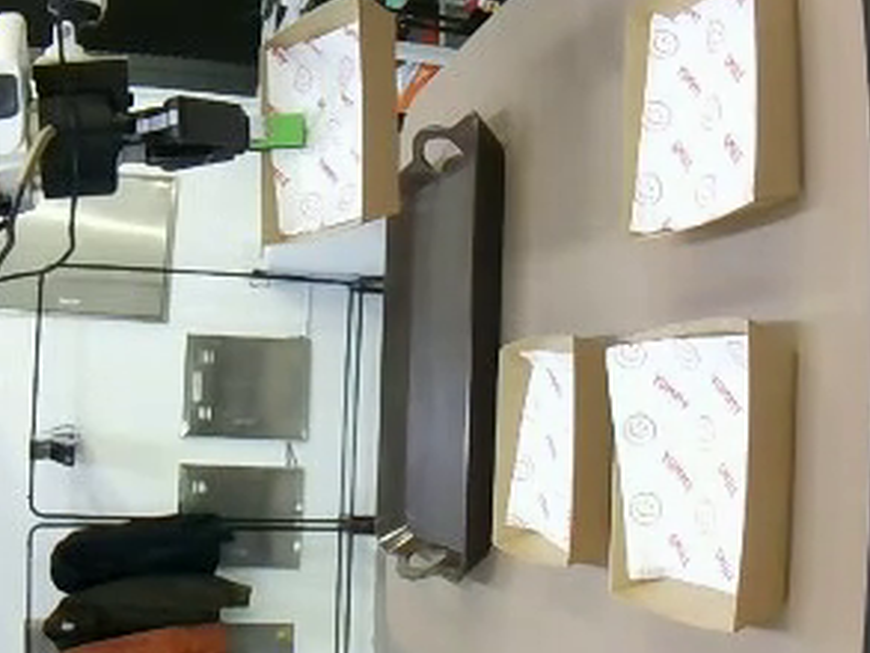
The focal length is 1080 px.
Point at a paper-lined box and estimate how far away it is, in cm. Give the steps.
Pixel: (702, 387)
Endpoints: (700, 322), (700, 624)
Apparent size = 624 − 322 = 302 px
Actual size ≈ 15.3 cm
Depth = focal length × actual size ÷ apparent size = 1080 × 15.3 ÷ 302 = 54.7 cm
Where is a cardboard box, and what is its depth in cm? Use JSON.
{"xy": [755, 601], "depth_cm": 47.9}
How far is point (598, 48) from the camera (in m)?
0.689
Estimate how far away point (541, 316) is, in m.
0.780
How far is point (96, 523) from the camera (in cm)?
402.7
